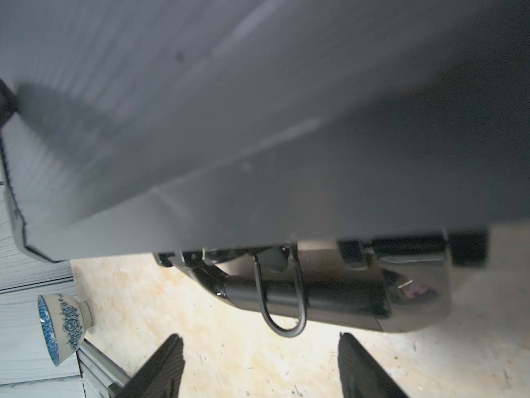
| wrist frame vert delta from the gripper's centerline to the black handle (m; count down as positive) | -0.005 |
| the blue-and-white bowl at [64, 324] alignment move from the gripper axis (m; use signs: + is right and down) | -0.324, +0.230 |
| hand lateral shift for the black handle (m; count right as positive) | +0.017 |
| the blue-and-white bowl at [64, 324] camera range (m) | 0.358 |
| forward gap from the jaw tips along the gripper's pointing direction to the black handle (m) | 0.013 |
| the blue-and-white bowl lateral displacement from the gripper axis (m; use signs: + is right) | -0.324 |
